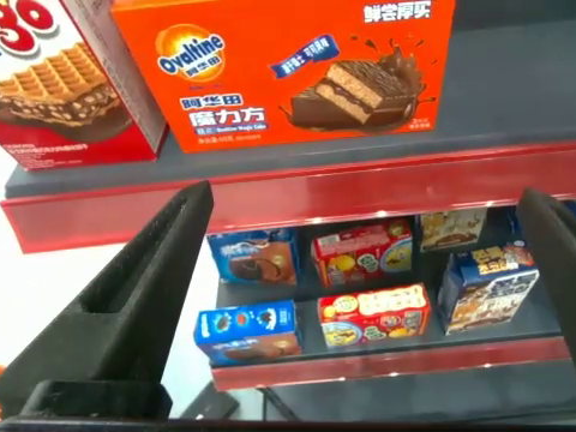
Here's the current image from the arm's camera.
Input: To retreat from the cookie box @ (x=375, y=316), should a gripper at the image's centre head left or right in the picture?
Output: left
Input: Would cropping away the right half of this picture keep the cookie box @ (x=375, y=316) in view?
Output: no
